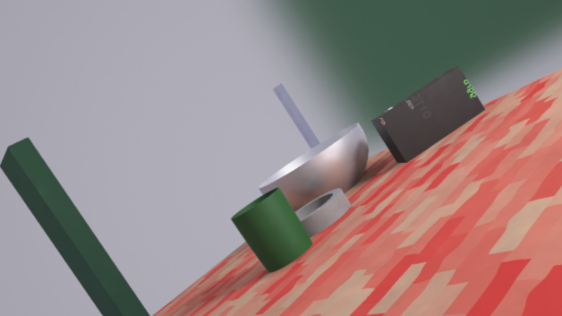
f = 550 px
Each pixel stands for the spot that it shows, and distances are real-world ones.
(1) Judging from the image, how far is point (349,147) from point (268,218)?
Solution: 22.9 centimeters
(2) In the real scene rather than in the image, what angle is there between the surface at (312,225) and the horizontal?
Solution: 90°
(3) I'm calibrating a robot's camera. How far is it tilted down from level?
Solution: 3°
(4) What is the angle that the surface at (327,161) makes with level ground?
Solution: 84°
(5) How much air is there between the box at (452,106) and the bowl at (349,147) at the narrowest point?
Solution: 3.5 centimeters
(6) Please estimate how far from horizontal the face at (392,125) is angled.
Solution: 90°
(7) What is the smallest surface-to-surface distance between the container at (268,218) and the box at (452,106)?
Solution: 18.6 centimeters
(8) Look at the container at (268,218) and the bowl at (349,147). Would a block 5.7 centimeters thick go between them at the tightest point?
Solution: yes
